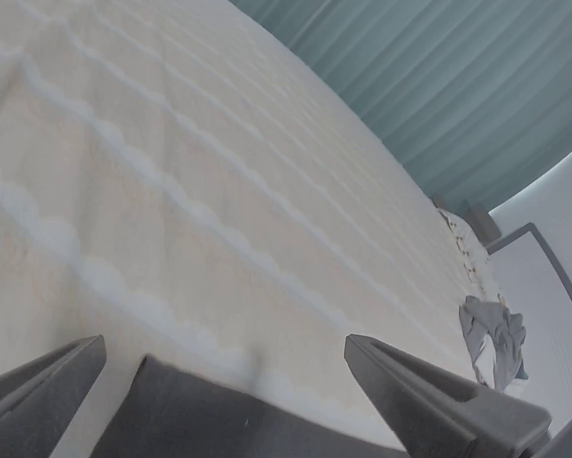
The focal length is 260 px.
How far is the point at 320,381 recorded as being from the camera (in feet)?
0.56

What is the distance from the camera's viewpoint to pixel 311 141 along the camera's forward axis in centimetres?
41.4

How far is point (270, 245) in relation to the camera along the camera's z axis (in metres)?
0.20

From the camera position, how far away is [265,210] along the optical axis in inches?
8.76

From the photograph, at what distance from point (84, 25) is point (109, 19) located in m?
0.05

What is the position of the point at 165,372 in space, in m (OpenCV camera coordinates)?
(-0.051, 0.066, 0.100)

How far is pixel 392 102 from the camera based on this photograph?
1350 mm

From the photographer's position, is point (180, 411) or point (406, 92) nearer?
point (180, 411)

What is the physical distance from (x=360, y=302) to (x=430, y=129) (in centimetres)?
151.5

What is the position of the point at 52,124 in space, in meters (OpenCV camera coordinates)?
(-0.136, -0.063, 0.108)

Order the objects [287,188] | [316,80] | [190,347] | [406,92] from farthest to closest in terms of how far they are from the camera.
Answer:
[406,92], [316,80], [287,188], [190,347]

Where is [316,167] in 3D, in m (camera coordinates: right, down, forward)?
(0.044, -0.085, 0.364)

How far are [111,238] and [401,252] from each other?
17.87 inches

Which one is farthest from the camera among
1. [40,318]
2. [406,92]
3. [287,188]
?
[406,92]

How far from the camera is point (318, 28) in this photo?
1.16m

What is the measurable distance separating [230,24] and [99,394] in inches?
30.74

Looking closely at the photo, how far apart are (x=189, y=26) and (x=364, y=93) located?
3.984ft

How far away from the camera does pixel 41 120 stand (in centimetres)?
10.3

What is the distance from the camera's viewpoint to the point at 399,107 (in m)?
1.36

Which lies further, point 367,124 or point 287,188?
point 367,124

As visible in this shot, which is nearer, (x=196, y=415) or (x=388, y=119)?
(x=196, y=415)

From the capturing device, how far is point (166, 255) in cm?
13.3

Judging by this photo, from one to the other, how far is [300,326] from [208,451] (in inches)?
4.19
